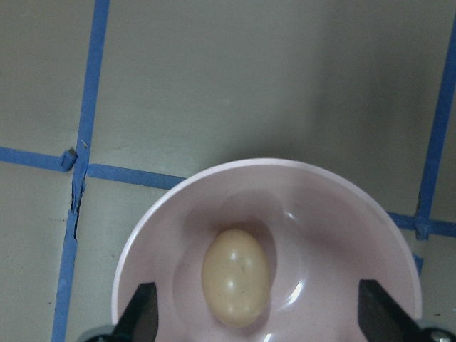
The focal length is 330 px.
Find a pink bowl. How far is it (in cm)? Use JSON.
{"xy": [326, 236], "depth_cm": 20.5}
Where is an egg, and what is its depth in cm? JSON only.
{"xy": [235, 272], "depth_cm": 19.0}
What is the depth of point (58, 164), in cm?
22.7
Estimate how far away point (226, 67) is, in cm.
22.1
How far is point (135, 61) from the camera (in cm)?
22.2
